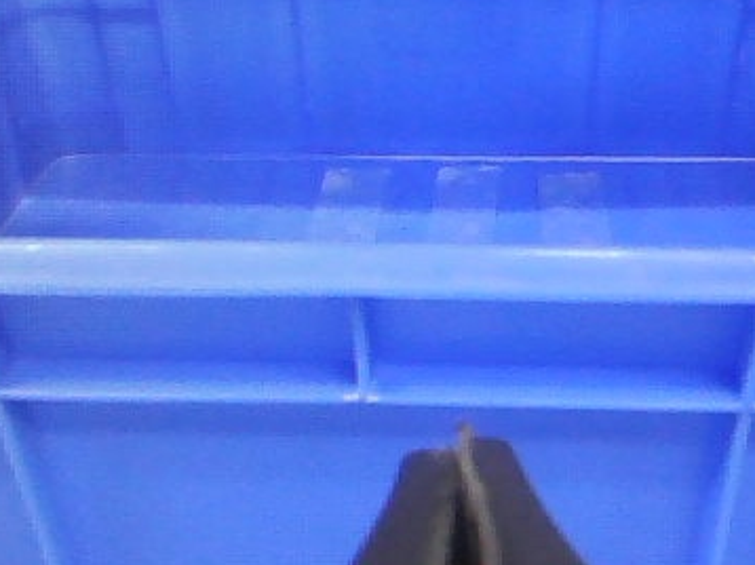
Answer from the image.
Which way, and how far, should the hand shift sideways to be centered on the blue box seen at [403, 275]? Give it in centimetres. Answer: 0.9 centimeters to the left
In the wrist camera, up or down from the end effector centerline, how far is the blue box seen at [403, 275]? Give it in centimetres. Answer: 0.6 centimeters up
How far does the hand have to reach forward to get level with the blue box seen at [403, 275]? Give it in centimetres. Answer: Approximately 5.9 centimeters
